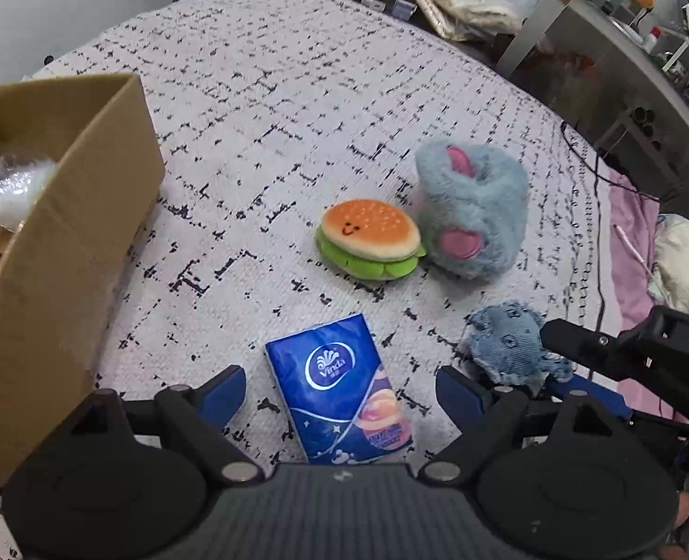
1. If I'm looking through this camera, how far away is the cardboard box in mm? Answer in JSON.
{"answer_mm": 115}
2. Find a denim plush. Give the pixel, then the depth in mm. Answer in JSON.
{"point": [508, 345], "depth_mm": 178}
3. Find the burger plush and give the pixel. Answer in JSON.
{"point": [368, 238]}
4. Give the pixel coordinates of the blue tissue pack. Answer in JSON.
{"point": [336, 373]}
